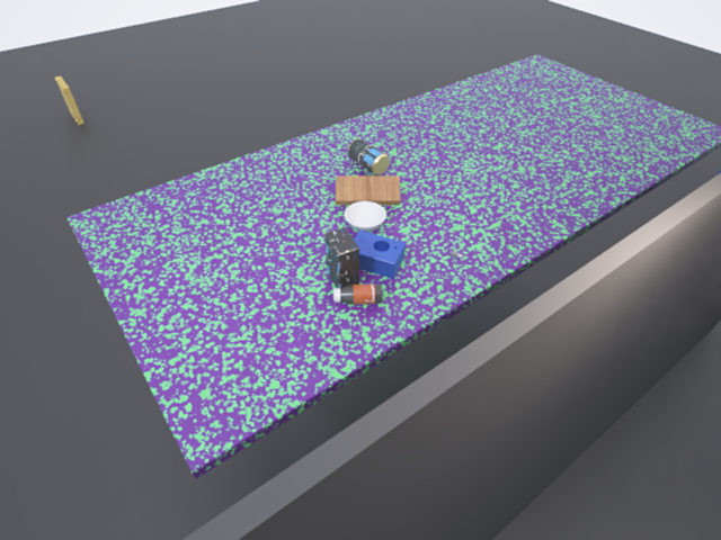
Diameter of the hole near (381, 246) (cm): 4.0
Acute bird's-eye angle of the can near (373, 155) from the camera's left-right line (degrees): 50
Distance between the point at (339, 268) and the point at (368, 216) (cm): 29.3
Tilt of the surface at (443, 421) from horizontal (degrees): 90
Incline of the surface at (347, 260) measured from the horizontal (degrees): 90
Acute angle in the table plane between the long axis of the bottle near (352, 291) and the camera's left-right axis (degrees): 3
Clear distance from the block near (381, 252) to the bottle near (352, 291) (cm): 5.3
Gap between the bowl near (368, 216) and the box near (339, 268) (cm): 11.3
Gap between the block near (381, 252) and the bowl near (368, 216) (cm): 3.0
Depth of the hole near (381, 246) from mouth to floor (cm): 2.6
